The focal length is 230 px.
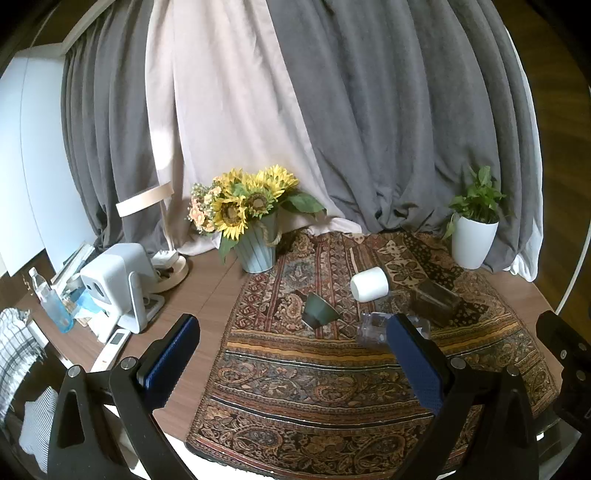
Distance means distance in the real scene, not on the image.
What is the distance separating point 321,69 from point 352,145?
218mm

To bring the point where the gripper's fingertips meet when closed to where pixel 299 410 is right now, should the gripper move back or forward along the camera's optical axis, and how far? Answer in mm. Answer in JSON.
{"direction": "forward", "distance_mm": 146}

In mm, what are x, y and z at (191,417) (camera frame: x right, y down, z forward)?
(-161, 268, 263)

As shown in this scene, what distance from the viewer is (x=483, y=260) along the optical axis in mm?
483

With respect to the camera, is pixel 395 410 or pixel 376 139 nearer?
pixel 395 410

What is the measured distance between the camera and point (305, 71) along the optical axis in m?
0.460

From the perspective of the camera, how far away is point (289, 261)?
0.651 metres

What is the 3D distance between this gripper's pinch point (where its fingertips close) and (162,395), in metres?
0.086

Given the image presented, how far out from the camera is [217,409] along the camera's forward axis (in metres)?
0.280

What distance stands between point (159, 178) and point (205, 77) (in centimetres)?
36.3

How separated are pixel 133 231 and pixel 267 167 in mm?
594

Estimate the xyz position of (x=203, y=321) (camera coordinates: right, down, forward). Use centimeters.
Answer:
(-20.2, 16.1, 46.8)

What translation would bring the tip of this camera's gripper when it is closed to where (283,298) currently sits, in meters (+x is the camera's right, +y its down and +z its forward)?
(-0.020, 0.074, 0.381)

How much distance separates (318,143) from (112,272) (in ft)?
2.018

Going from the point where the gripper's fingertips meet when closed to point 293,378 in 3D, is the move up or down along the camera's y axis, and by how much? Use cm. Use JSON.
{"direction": "down", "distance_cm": 17.4}

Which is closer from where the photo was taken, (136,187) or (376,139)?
(376,139)

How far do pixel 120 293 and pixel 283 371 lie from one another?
1.223 feet

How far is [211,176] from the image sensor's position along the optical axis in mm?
615

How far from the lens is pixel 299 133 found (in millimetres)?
590

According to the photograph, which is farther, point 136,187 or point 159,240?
point 159,240

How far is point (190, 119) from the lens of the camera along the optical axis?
21.33 inches

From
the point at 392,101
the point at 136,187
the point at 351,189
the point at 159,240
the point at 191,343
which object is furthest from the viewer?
the point at 159,240

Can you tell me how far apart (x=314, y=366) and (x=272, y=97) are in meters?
0.613

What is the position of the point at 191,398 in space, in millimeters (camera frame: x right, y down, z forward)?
(-171, 252, 296)

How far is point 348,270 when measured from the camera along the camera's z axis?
578 millimetres

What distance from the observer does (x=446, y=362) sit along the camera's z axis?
0.064 m

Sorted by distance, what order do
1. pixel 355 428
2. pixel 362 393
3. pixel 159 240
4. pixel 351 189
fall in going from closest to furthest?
pixel 355 428 < pixel 362 393 < pixel 351 189 < pixel 159 240
